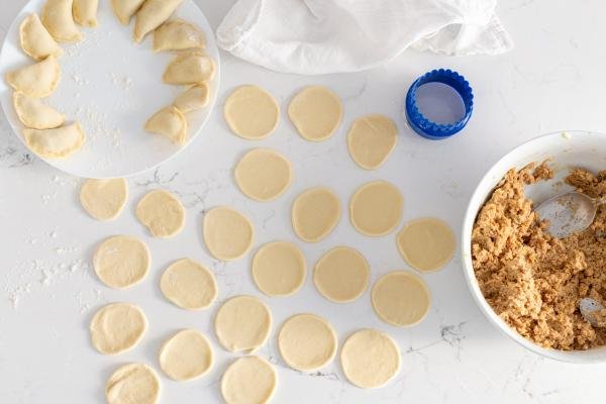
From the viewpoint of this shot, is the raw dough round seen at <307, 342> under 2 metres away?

yes

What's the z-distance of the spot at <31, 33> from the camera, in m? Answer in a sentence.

The camera sees the spot at <31, 33> at a depth of 1.30 metres.

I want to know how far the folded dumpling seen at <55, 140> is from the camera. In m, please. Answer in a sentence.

From the lens, the folded dumpling seen at <55, 140> is about 1.29 metres away.

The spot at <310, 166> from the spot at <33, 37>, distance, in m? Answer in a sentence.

distance from the spot at <310, 166> to the spot at <33, 37> is roughly 0.34 metres

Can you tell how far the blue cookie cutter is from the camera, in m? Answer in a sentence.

From the viewpoint of this photo, the blue cookie cutter is 1.31 metres away.

